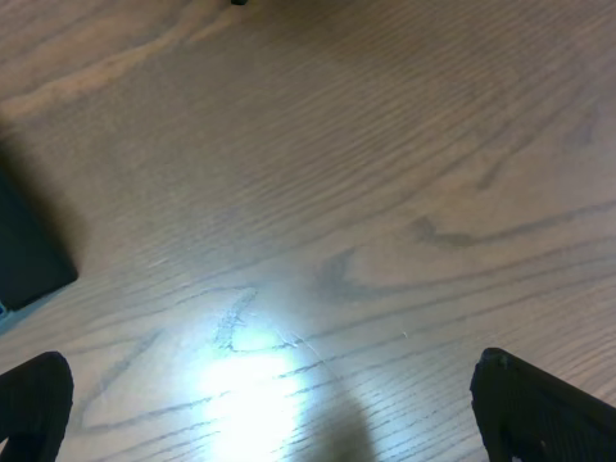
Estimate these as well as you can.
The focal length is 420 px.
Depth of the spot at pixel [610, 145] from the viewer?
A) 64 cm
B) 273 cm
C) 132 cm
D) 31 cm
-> D
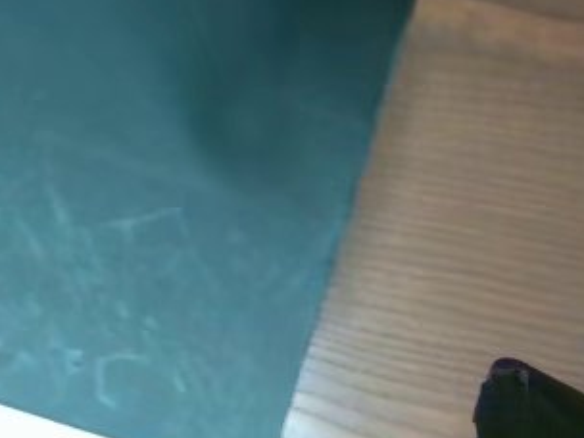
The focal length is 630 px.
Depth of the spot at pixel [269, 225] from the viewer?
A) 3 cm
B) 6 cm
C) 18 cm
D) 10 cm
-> C
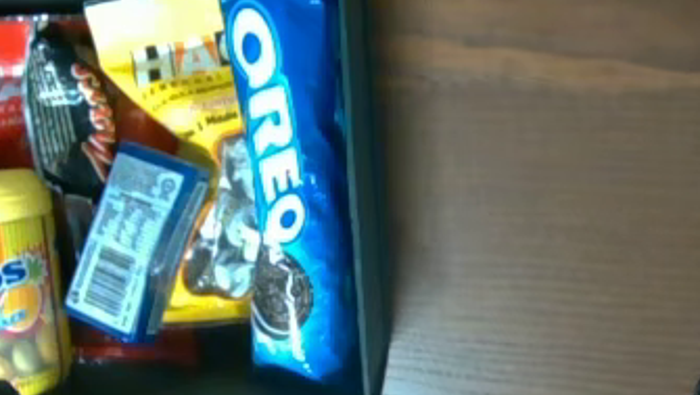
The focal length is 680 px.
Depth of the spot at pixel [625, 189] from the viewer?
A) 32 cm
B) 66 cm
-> A
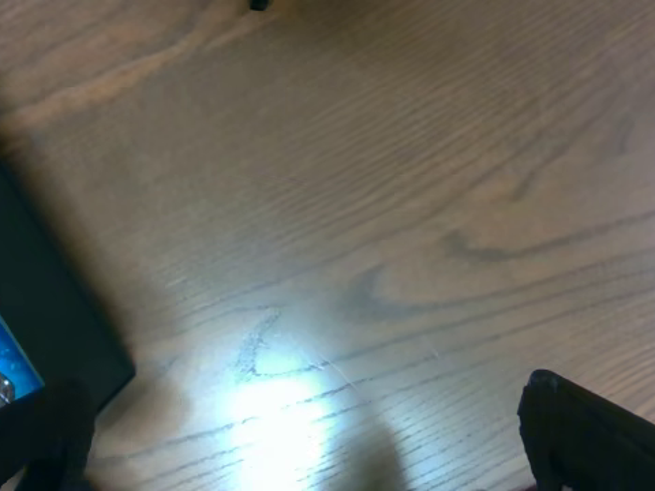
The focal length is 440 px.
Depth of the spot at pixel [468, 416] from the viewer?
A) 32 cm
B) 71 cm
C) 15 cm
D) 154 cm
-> A
